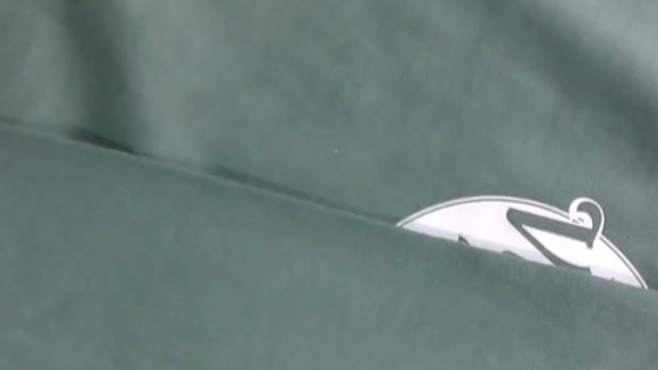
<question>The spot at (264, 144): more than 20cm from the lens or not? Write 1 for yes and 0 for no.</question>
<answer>1</answer>
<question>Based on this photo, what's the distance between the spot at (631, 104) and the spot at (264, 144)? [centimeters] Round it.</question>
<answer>approximately 9cm</answer>
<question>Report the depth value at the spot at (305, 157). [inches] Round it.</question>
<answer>approximately 11in</answer>
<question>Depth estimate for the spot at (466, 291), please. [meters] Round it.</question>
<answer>approximately 0.26m</answer>
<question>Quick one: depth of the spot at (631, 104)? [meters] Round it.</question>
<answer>approximately 0.27m</answer>
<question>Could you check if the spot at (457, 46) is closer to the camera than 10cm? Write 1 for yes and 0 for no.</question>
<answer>0</answer>
